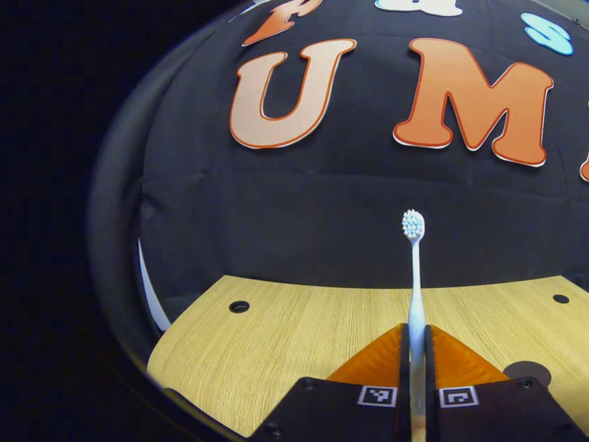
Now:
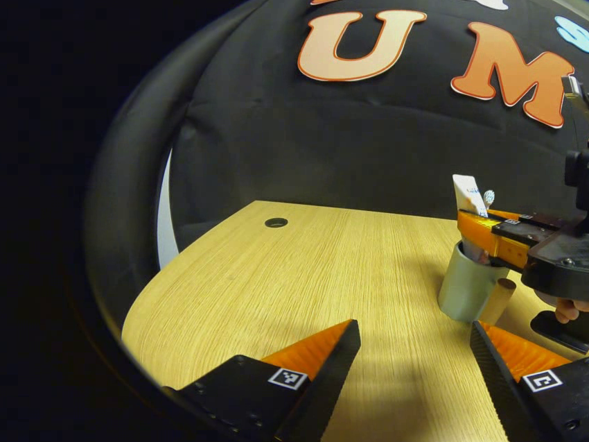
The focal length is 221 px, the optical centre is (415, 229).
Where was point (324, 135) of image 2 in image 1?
[269, 213]
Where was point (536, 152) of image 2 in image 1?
[515, 200]
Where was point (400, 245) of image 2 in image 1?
[355, 333]
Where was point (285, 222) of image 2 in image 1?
[247, 306]
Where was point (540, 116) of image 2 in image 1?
[516, 156]
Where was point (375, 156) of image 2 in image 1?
[324, 232]
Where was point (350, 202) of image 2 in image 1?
[310, 278]
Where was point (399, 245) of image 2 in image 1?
[354, 333]
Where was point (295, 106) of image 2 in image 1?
[237, 181]
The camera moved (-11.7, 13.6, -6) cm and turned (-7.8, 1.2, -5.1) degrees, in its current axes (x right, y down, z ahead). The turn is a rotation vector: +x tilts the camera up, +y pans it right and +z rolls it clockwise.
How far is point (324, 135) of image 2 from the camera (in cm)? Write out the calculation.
In image 1: (269, 213)
Lens distortion: too large to triangulate
Depth by eye ≈ 48.3 cm
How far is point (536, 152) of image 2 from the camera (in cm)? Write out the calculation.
In image 1: (515, 200)
Lens distortion: too large to triangulate
Depth by eye ≈ 56.1 cm
